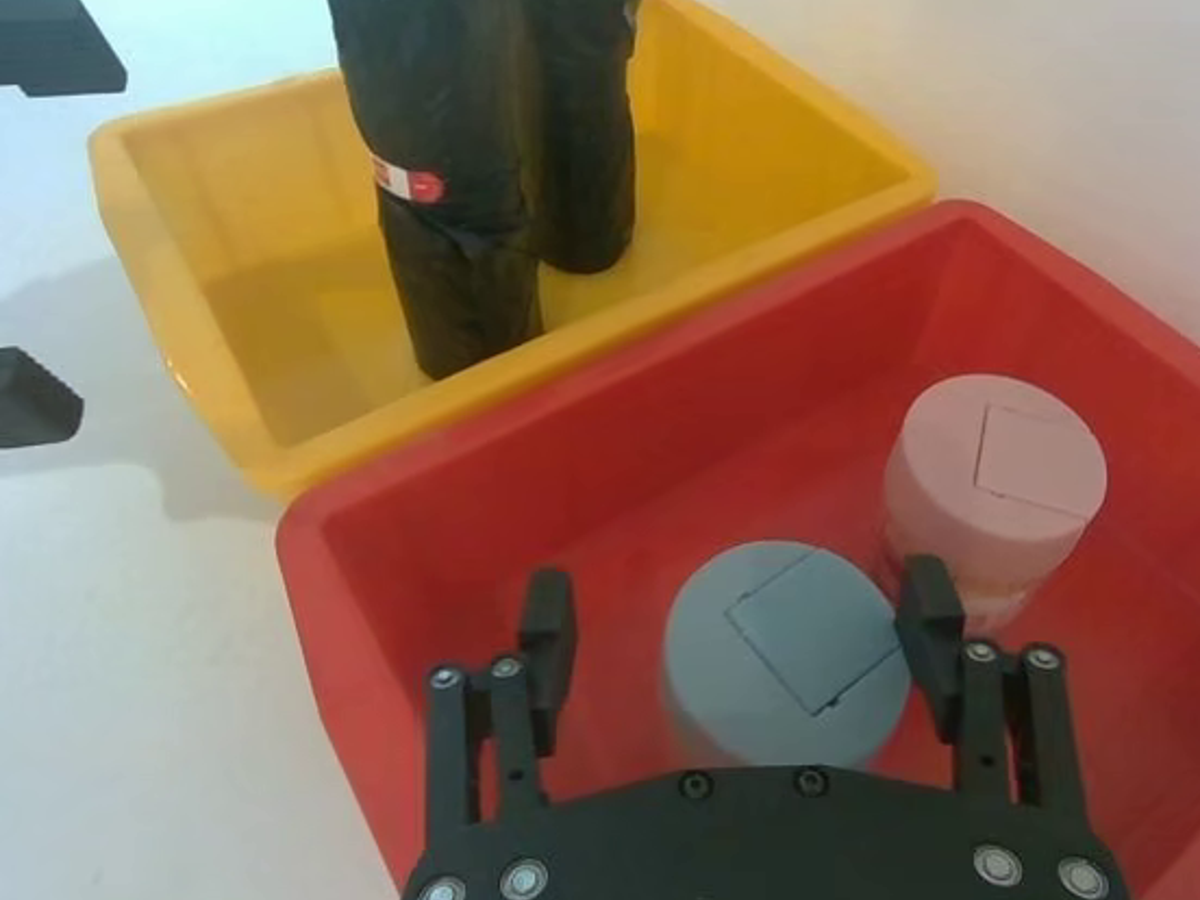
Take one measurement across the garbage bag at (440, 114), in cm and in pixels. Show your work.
Actual span ≈ 4.2 cm
Edge pixels: (362, 130), (515, 100)
Apparent span = √((515 − 362)² + (130 − 100)²) = 156 px
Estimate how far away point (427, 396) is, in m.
0.208
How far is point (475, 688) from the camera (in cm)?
14.1
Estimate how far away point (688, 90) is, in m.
0.360
